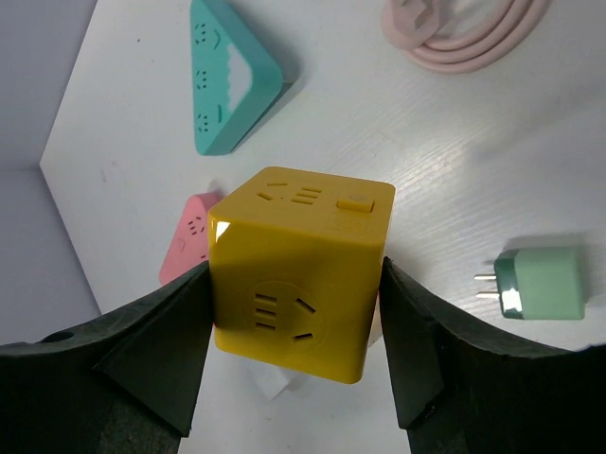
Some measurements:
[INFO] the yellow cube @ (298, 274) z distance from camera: 12.0 centimetres
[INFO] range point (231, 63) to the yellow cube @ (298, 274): 26.1 centimetres
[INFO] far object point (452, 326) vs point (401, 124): point (401, 124)
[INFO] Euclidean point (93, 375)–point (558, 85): 26.7 centimetres
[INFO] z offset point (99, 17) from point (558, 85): 30.4 centimetres
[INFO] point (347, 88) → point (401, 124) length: 5.7 centimetres
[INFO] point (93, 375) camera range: 6.6 centimetres
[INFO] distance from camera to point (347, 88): 30.7 centimetres
